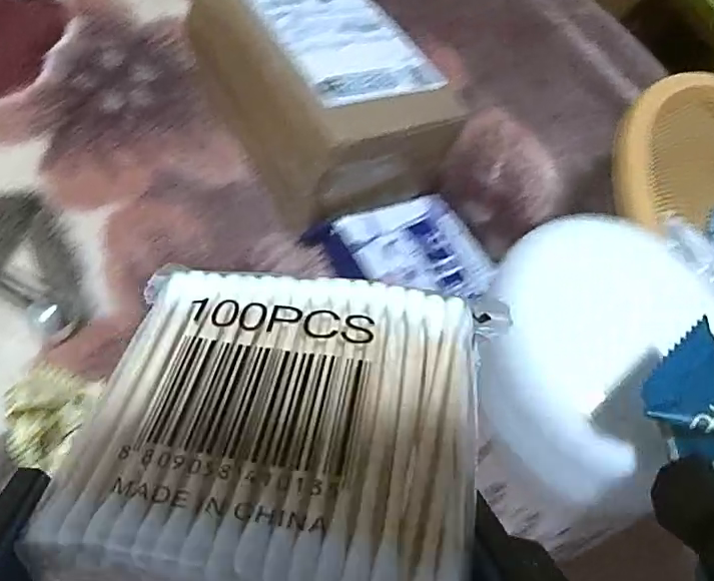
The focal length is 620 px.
- Please tell me the depth of the point at (x=474, y=323) as seen from the camera. Use a full sentence.
- The distance from the camera to the point at (x=474, y=323) comes out to 0.128 m.
- Which one is closer to the lens, the point at (x=656, y=483) or the point at (x=290, y=560), in this image? Answer in a sentence.
- For the point at (x=656, y=483) versus the point at (x=290, y=560), closer to the camera is the point at (x=290, y=560).
- How much larger is the depth of the point at (x=481, y=233) than that of the point at (x=231, y=227)? Answer in a sentence.
- Seen from the camera, the point at (x=481, y=233) lies further off than the point at (x=231, y=227) by about 0.048 m.
- i need the depth for the point at (x=318, y=446)
Tell me briefly.
- The scene depth at the point at (x=318, y=446) is 0.099 m.
- How far away from the viewer does the point at (x=443, y=477) sit? Answer in a sentence.
- Relative to the camera, the point at (x=443, y=477) sits at a depth of 0.098 m.
- Find the real distance, not the image one, between the point at (x=290, y=560) and the point at (x=656, y=483). Answer in a sentence.
- The point at (x=656, y=483) lies at a distance from the point at (x=290, y=560) of about 0.097 m.
